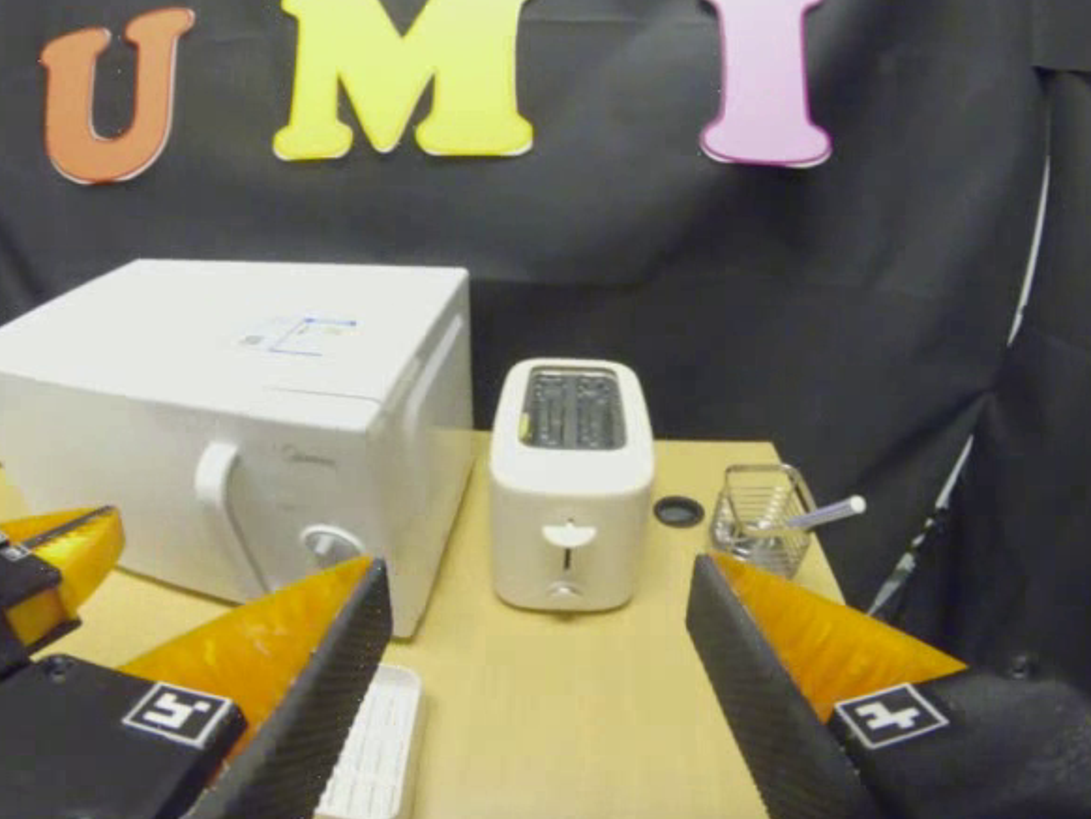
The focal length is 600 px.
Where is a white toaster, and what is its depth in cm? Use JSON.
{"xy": [568, 426], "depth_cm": 49.0}
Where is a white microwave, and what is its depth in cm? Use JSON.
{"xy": [227, 398], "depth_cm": 32.8}
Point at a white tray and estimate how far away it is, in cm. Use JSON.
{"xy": [370, 763], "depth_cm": 28.5}
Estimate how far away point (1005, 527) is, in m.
0.673
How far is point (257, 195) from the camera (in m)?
0.778
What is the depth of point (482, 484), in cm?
63.6
